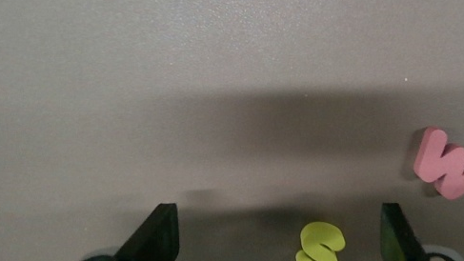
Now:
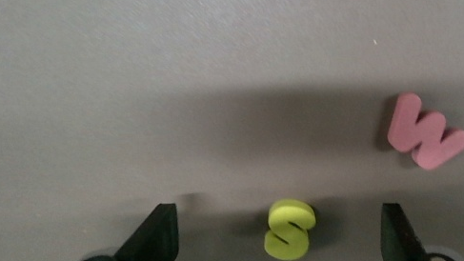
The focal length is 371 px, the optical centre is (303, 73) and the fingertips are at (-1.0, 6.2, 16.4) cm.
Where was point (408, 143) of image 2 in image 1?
[433, 174]
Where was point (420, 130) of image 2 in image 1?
[445, 162]
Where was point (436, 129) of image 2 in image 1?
[460, 162]
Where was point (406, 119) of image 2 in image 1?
[432, 152]
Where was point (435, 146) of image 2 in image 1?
[458, 178]
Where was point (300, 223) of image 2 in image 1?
[331, 245]
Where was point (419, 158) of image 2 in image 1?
[443, 188]
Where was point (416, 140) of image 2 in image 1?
[441, 172]
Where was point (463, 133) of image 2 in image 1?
out of view
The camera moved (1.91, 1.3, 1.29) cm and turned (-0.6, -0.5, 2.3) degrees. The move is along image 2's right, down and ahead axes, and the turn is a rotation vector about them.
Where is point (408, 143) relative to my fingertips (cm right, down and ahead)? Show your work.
Match in image 1: (433, 174)
Lens distortion: small
With the camera's turn undone = (433, 174) rotated by (0.6, 0.5, -2.3) degrees = (440, 165)
Parallax in x = 440 - 408 = 32 px
Pixels from centre = 440 - 303 = 137 px
Depth = (focal length · move right - pixels from centre · move ahead) / parallax = (371 · 1.91 - 137 · 1.29) / 32 = (708.61 - 176.73) / 32 = 531.88 / 32 = 16.6 cm
Right of the camera = (x - centre x) · depth / focal length = (408 - 303) · 16.6 / 371 = 4.7 cm
Down from the camera = (y - centre y) · depth / focal length = (143 - 73) · 16.6 / 371 = 3.1 cm
Offset = (right, down, depth) - fingertips = (4.7, 3.1, 16.6) - (-1.0, 6.2, 16.4) = (5.7, -3.1, 0.2) cm
Would closing now pinch that exact spot? no
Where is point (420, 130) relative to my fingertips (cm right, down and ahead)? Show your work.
Match in image 1: (445, 162)
Lens distortion: small
With the camera's turn undone = (445, 162) rotated by (0.6, 0.5, -2.3) degrees = (452, 152)
Parallax in x = 452 - 420 = 32 px
Pixels from centre = 452 - 303 = 149 px
Depth = (focal length · move right - pixels from centre · move ahead) / parallax = (371 · 1.91 - 149 · 1.29) / 32 = (708.61 - 192.21) / 32 = 516.4 / 32 = 16.1 cm
Right of the camera = (x - centre x) · depth / focal length = (420 - 303) · 16.1 / 371 = 5.1 cm
Down from the camera = (y - centre y) · depth / focal length = (130 - 73) · 16.1 / 371 = 2.5 cm
Offset = (right, down, depth) - fingertips = (5.1, 2.5, 16.1) - (-1.0, 6.2, 16.4) = (6.1, -3.7, -0.3) cm
Would closing now pinch that exact spot? no
